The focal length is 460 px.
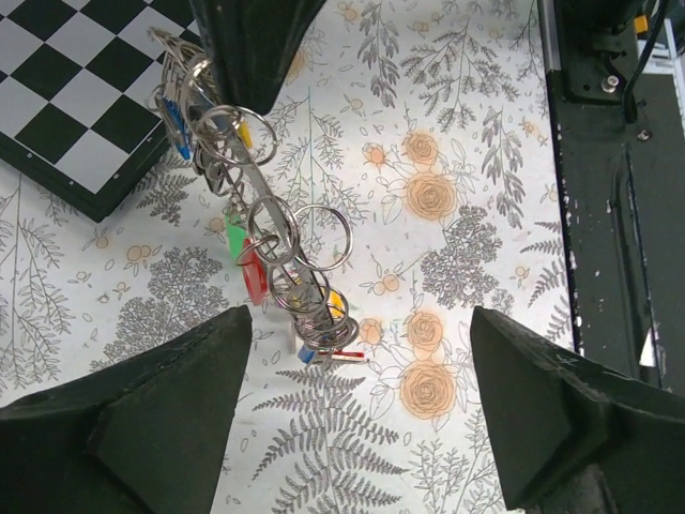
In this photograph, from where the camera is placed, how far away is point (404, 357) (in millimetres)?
327

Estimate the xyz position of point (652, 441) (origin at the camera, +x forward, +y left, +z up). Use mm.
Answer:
(53, -38, -22)

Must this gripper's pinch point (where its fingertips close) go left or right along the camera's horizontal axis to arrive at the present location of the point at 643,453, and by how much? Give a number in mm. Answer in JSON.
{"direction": "right", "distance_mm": 33}

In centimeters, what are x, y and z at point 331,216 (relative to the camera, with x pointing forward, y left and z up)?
(35.1, 0.8, 3.0)

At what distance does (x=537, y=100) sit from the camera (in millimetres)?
394

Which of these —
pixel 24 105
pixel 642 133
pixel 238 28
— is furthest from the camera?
pixel 642 133

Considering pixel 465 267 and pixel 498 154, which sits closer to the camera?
pixel 465 267

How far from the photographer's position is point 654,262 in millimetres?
356

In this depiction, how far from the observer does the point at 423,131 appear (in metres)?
0.377

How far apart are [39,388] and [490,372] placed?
304mm

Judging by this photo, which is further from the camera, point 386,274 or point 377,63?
point 377,63

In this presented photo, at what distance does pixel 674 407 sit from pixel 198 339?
97mm

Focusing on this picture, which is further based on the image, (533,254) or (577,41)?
(577,41)

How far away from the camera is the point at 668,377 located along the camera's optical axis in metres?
0.332

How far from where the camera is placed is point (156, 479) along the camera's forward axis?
87mm

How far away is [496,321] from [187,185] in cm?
28.4

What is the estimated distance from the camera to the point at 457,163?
0.371 m

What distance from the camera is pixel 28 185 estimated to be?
0.341 m

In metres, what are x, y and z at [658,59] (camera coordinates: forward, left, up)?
(0.413, -0.295, 0.184)

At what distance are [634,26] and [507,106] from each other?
0.511ft

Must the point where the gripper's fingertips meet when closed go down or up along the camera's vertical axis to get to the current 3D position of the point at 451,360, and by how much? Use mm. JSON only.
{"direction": "down", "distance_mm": 54}

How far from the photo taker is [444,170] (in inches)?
14.52

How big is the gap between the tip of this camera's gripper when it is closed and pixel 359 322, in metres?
0.184

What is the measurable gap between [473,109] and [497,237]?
11.4cm

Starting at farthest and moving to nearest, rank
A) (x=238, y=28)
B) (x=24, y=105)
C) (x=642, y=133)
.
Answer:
(x=642, y=133) → (x=24, y=105) → (x=238, y=28)

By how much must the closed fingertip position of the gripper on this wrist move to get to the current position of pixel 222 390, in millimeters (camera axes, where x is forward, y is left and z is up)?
(-24, 37, -16)

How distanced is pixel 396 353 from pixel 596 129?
10.36 inches
